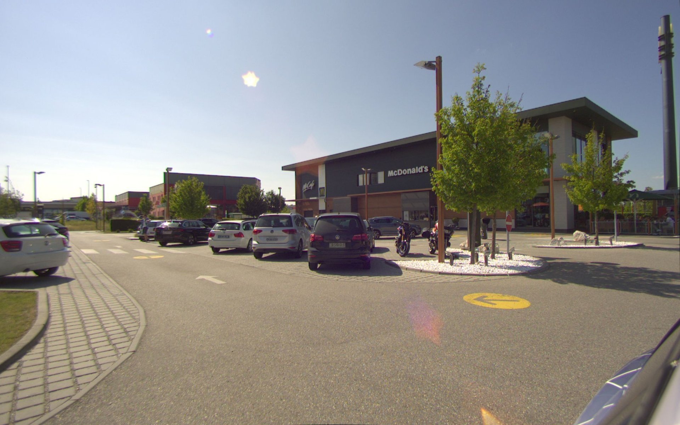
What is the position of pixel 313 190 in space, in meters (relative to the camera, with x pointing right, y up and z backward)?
(-3.27, 2.56, -52.15)

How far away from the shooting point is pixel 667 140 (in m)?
33.9

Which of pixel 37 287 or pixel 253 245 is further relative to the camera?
pixel 253 245

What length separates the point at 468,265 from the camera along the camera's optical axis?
30.8 feet

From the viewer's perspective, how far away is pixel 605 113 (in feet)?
88.4

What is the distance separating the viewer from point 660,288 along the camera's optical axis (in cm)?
683

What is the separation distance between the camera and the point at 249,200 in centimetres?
5479

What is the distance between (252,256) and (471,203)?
8.37 metres

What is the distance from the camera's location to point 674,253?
40.5 ft

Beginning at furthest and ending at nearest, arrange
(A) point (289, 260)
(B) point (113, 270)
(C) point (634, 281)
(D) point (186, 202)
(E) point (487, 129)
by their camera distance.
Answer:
(D) point (186, 202) → (A) point (289, 260) → (B) point (113, 270) → (E) point (487, 129) → (C) point (634, 281)

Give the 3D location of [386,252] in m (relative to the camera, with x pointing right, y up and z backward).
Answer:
(2.06, -1.72, -14.12)

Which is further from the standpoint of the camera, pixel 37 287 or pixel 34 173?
pixel 34 173

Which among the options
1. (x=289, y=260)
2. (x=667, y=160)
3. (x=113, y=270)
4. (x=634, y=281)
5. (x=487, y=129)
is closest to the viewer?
(x=634, y=281)

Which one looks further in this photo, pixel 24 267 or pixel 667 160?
pixel 667 160

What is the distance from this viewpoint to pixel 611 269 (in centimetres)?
896

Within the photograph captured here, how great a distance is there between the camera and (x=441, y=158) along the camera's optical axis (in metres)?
9.16

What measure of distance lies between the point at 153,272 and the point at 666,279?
12.3m

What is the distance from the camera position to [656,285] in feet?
23.1

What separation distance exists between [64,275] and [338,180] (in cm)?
3949

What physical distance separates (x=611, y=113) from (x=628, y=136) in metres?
10.4

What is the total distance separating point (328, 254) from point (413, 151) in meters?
30.8

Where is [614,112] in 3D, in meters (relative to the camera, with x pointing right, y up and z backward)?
(22.61, 7.52, -28.53)

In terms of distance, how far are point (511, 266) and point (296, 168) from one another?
1840 inches
